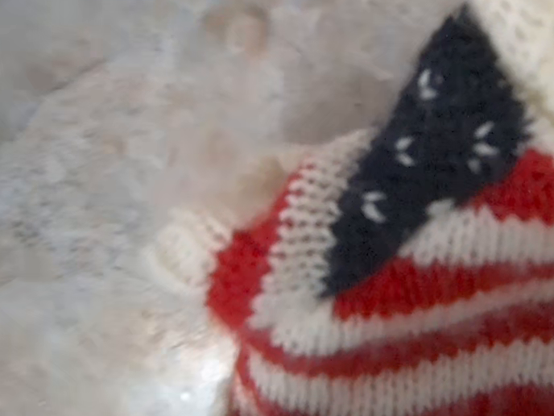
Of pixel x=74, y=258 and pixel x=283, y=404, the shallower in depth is pixel x=283, y=404.
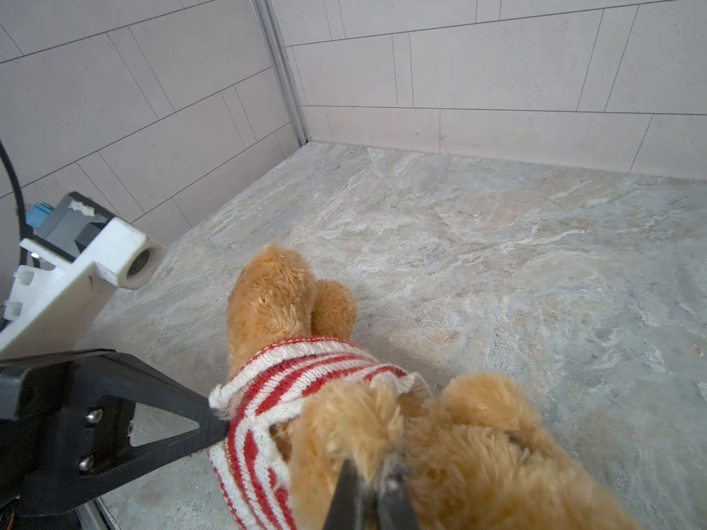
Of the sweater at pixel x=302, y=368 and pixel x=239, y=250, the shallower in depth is the sweater at pixel x=302, y=368.
